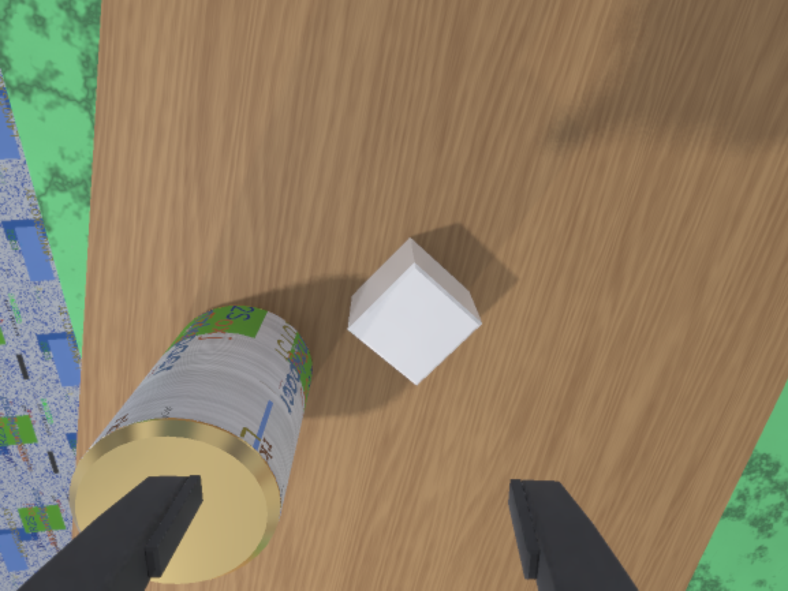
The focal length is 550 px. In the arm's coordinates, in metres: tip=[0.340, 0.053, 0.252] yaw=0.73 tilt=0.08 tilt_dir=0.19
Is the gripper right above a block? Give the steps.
Block: pixel (413, 313)
Where the gripper would land: (372, 227)
Error right in the picture: about 0.020 m
Error up in the picture: about -0.029 m
Picture right, in the arm's axes = (cos(yaw), sin(yaw)) = (cos(0.73), sin(0.73)) = (0.745, 0.667)
Picture up, in the arm's axes = (-sin(yaw), cos(yaw)) = (-0.667, 0.745)
Move = error right * picture right + error up * picture up = 0.020 * (0.745, 0.667) + (-0.029) * (-0.667, 0.745) = (0.034, -0.008) m
New position = tip + move = (0.340, 0.053) + (0.034, -0.008) = (0.374, 0.045) m
Distance to move = sqrt(0.034^2 + (-0.008)^2) = 0.035 m
Lined up (within 0.02 m)? 0.035 >= 0.02, so no
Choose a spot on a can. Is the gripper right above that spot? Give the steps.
Can: pixel (210, 430)
Where the gripper would land: (372, 227)
Error right in the picture: about -0.054 m
Error up in the picture: about -0.045 m
Picture right, in the arm's axes = (cos(yaw), sin(yaw)) = (cos(0.73), sin(0.73)) = (0.745, 0.667)
Picture up, in the arm's axes = (-sin(yaw), cos(yaw)) = (-0.667, 0.745)
Move = error right * picture right + error up * picture up = -0.054 * (0.745, 0.667) + (-0.045) * (-0.667, 0.745) = (-0.010, -0.070) m
New position = tip + move = (0.340, 0.053) + (-0.010, -0.070) = (0.330, -0.017) m
Distance to move = sqrt((-0.010)^2 + (-0.070)^2) = 0.071 m
Lined up (within 0.02 m)? 0.071 >= 0.02, so no
